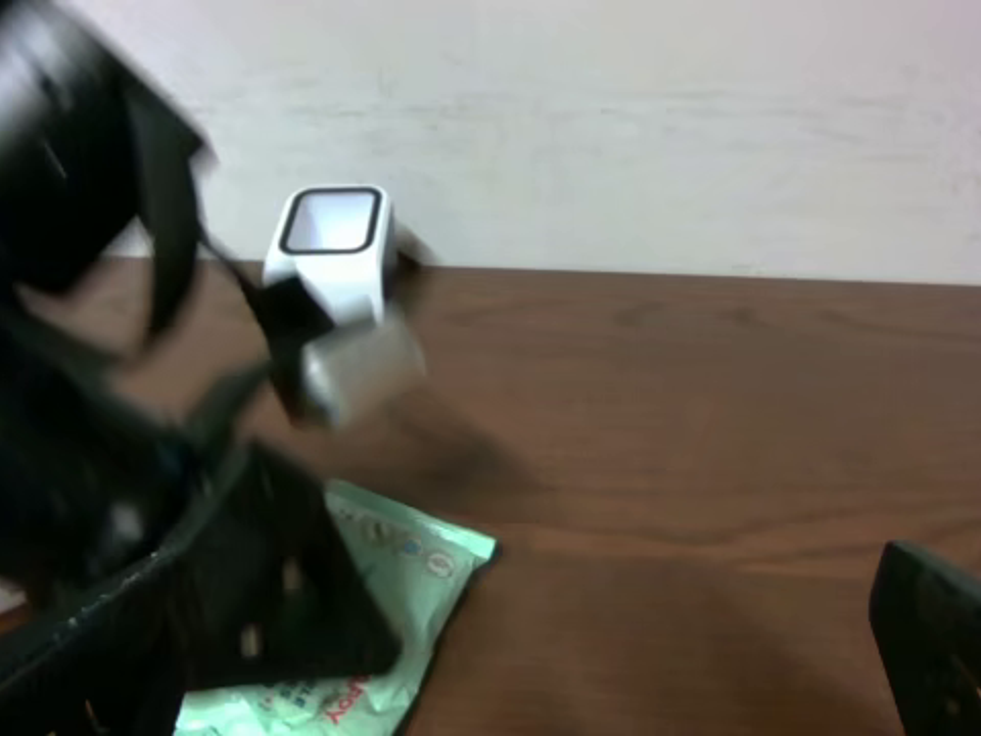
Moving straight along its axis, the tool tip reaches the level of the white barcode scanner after 42.1 cm.
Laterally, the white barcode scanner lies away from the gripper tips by 14.8 cm left.
